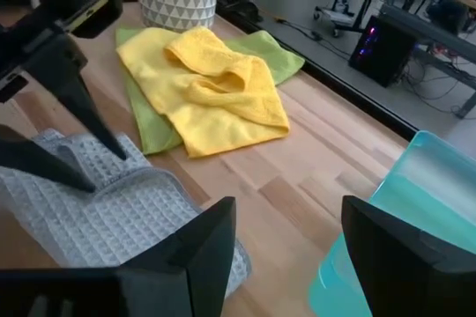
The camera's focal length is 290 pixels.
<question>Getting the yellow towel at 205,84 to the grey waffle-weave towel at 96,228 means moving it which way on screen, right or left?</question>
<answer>left</answer>
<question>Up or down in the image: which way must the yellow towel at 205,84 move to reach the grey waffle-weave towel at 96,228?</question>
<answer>down</answer>
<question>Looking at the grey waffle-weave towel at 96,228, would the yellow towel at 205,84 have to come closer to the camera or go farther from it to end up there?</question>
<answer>closer</answer>
